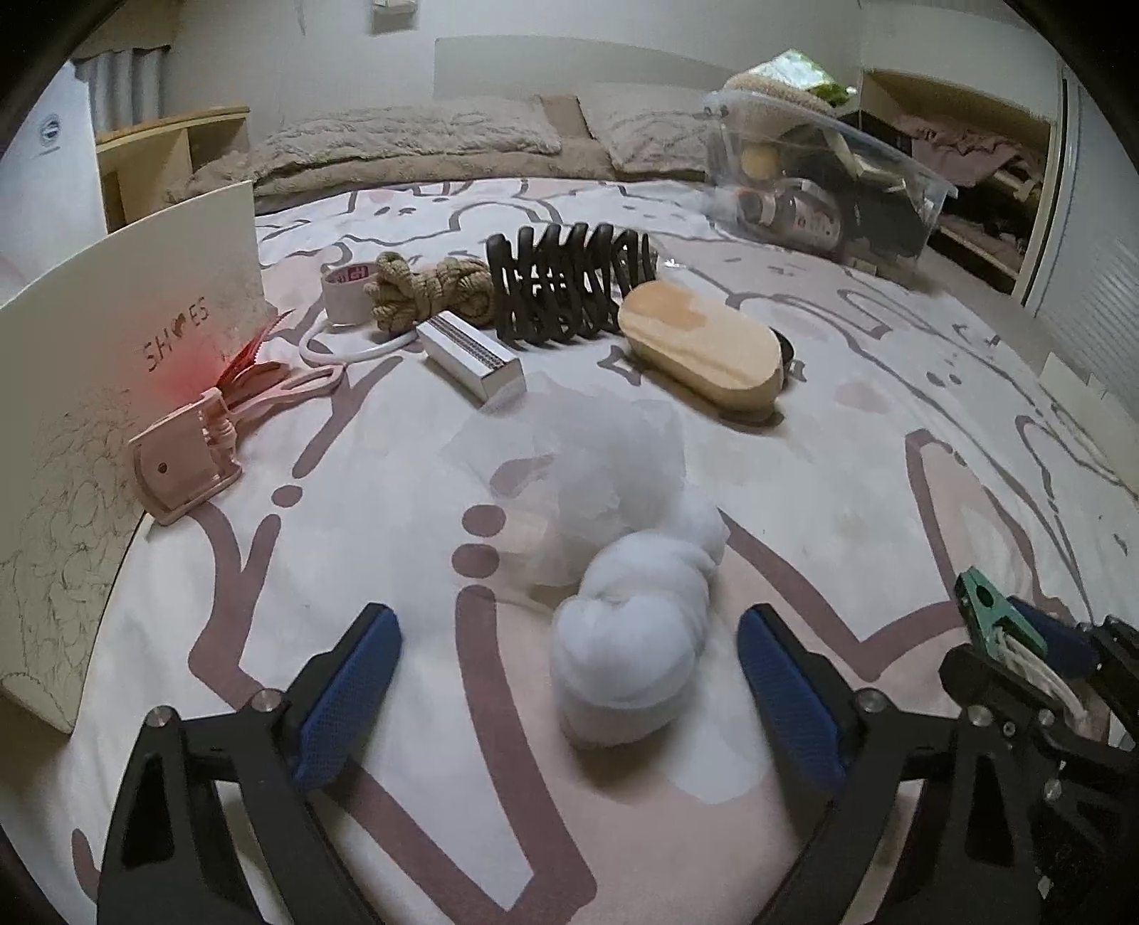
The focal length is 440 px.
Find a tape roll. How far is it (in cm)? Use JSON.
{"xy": [346, 292], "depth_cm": 22.2}
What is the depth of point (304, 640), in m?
0.10
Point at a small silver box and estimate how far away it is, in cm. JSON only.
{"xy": [474, 356], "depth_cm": 17.4}
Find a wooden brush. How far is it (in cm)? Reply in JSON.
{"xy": [702, 353], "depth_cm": 17.7}
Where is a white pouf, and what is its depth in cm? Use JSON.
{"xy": [634, 641], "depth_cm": 7.2}
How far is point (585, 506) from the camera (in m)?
0.10
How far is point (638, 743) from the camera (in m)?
0.09
